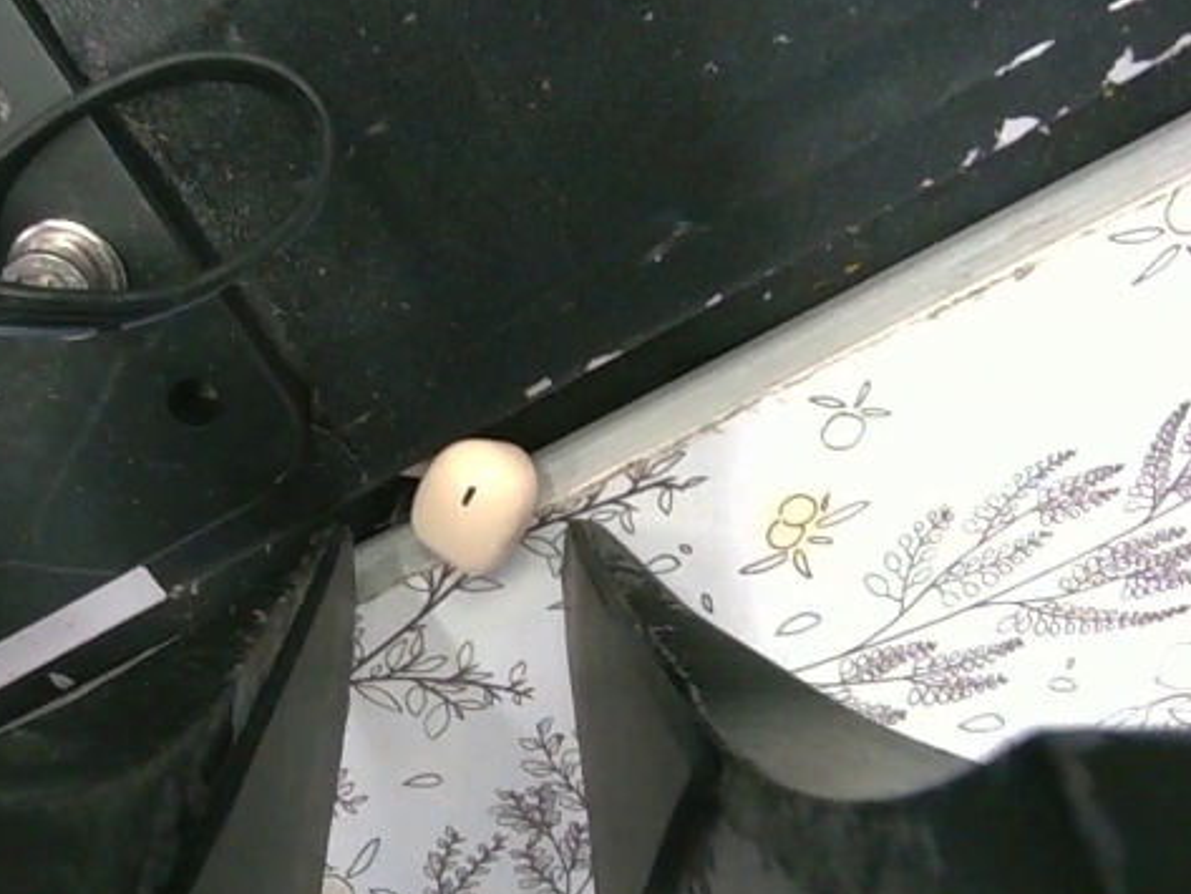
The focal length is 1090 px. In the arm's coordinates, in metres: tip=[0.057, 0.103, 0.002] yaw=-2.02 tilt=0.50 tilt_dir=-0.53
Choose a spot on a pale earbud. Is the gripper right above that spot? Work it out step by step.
Pale earbud: at (477, 497)
Going straight down, the gripper lands at: (455, 549)
Offset right in the image ≈ 0.003 m
Offset up in the image ≈ 0.010 m
Image right, in the arm's axes = (cos(yaw), sin(yaw)) = (cos(-2.02), sin(-2.02)) = (-0.434, -0.901)
Image up, in the arm's axes = (-sin(yaw), cos(yaw)) = (0.901, -0.434)
Move = offset right × image right + offset up × image up = 0.003 × (-0.434, -0.901) + 0.010 × (0.901, -0.434) = (0.008, -0.007) m
Target = tip + move = (0.057, 0.103) + (0.008, -0.007) = (0.065, 0.096) m
Distance to move = √(0.008² + (-0.007)²) = 0.011 m
Lined up (within 0.02 m)? 0.011 < 0.02, so yes
